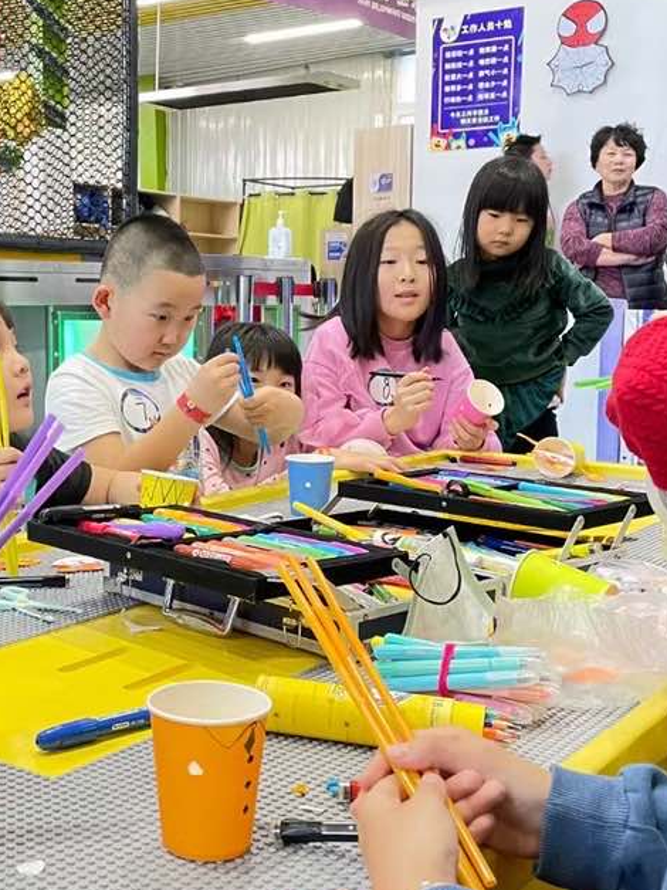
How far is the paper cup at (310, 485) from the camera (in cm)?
161.4
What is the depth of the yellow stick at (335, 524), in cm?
126.6
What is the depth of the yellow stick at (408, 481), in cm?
157.8
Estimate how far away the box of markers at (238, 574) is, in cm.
113.0
